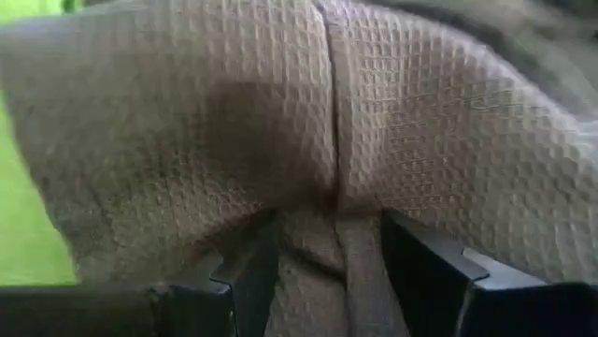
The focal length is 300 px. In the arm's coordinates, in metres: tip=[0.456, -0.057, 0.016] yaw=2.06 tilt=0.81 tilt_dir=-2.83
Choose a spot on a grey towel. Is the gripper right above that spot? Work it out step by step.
Grey towel: pixel (332, 200)
Spot straight below the gripper: (333, 221)
Error right in the image: about -0.003 m
Error up in the image: about 0.005 m
Image right, in the arm's axes = (cos(yaw), sin(yaw)) = (cos(2.06), sin(2.06)) = (-0.470, 0.883)
Image up, in the arm's axes = (-sin(yaw), cos(yaw)) = (-0.883, -0.470)
Move = error right * image right + error up * image up = -0.003 * (-0.470, 0.883) + 0.005 * (-0.883, -0.470) = (-0.003, -0.005) m
Goal = tip + move = (0.456, -0.057) + (-0.003, -0.005) = (0.453, -0.062) m
Distance to move = sqrt((-0.003)^2 + (-0.005)^2) = 0.006 m
Lined up (within 0.02 m)? 0.006 < 0.02, so yes
